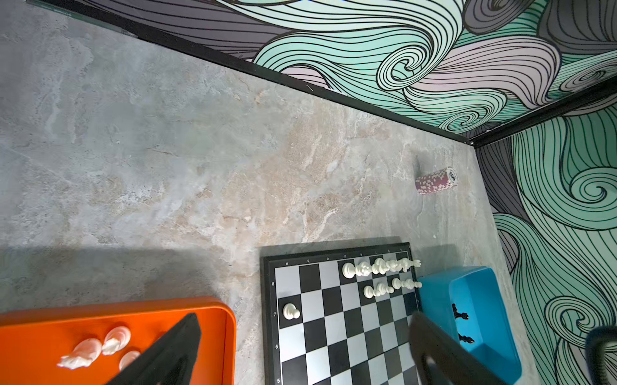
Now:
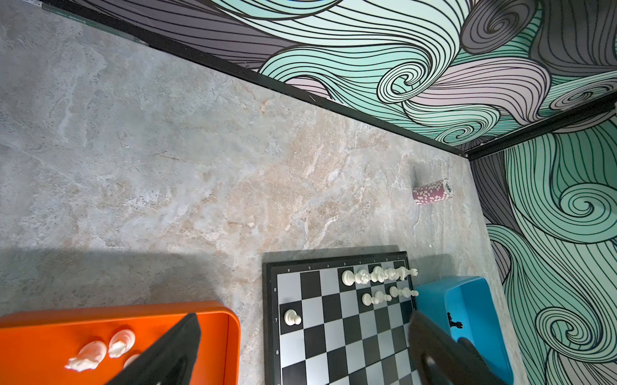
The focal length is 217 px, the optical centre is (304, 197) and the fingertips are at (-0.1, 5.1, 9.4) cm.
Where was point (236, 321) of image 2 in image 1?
[232, 316]
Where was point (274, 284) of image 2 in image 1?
[272, 278]
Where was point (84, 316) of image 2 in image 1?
[78, 314]
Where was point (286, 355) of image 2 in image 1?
[286, 349]
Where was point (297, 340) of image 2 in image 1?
[297, 334]
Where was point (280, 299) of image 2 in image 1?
[278, 293]
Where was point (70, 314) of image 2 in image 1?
[64, 312]
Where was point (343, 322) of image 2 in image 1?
[344, 315]
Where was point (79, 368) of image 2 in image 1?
[72, 366]
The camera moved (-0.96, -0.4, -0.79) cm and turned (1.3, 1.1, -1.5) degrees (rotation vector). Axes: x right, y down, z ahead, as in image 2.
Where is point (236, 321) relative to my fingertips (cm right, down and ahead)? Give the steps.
Match in image 1: (232, 316)
Lens distortion: small
With the camera's turn undone = (232, 316) rotated by (-1.3, -1.1, 1.5) degrees = (223, 321)
Shift in x = 223 - 236 = -13 px
Pixels from centre = 223 - 304 = -81 px
Depth = (focal length · move right - pixels from centre · move ahead) / shift = (217 · (-0.96) - (-81) · (-0.79)) / (-13) = (-208.32 - 63.99) / (-13) = -272.31 / (-13) = 20.9 cm
Right of the camera ≈ -6.5 cm
Down from the camera ≈ 11.1 cm
From the fingertips = (right, down, depth) - fingertips = (-6.5, 11.1, 20.9) - (-0.1, 5.1, 9.4) = (-6.4, 6.0, 11.5) cm
Would closing now pinch that exact spot? no
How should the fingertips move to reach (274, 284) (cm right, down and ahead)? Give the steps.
Match in image 1: (272, 278)
Lens distortion: small
With the camera's turn undone = (272, 278) rotated by (-1.3, -1.1, 1.5) degrees = (265, 283)
Shift in x = 265 - 274 = -9 px, too small to triangulate
Depth by eye ≈ 26.9 cm
Right of the camera ≈ -3.7 cm
Down from the camera ≈ 10.1 cm
From the fingertips = (right, down, depth) - fingertips = (-3.7, 10.1, 26.9) - (-0.1, 5.1, 9.4) = (-3.6, 5.0, 17.5) cm
Would closing now pinch that exact spot? no
